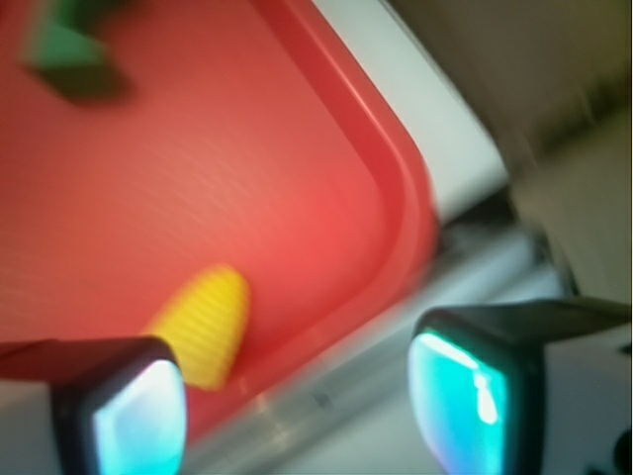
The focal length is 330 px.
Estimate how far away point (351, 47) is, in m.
0.154
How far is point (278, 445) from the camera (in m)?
0.132
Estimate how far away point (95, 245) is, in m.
0.139
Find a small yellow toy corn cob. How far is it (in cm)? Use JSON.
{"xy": [201, 324], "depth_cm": 12.6}
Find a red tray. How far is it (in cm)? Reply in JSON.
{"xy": [253, 153], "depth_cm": 14.6}
